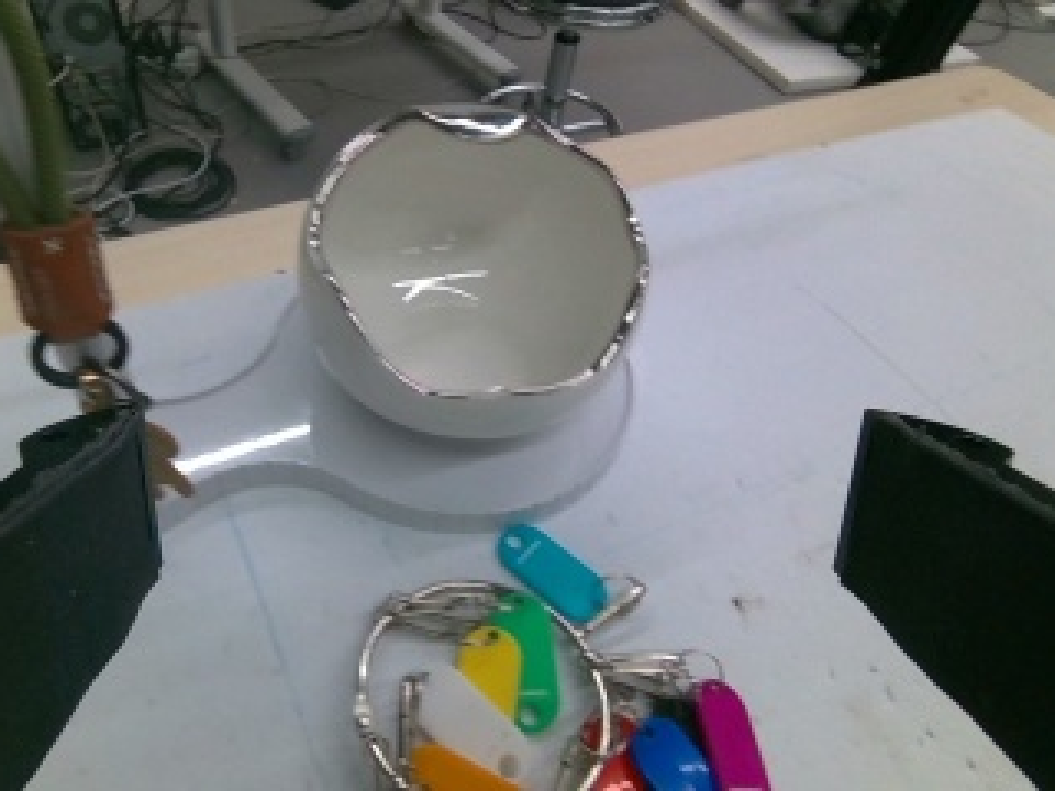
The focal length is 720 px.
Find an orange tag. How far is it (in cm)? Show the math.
Pixel: (54, 252)
Opposite edges: (19, 289), (102, 271)
Size in the image = √((102 - 19)² + (289 - 271)²) = 85 px
True size ≈ 2.1 cm
Depth = focal length · true size / size in the image = 720 · 2.1 / 85 = 17.8 cm
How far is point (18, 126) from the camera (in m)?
0.165
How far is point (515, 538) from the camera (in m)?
0.290
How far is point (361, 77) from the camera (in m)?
1.824
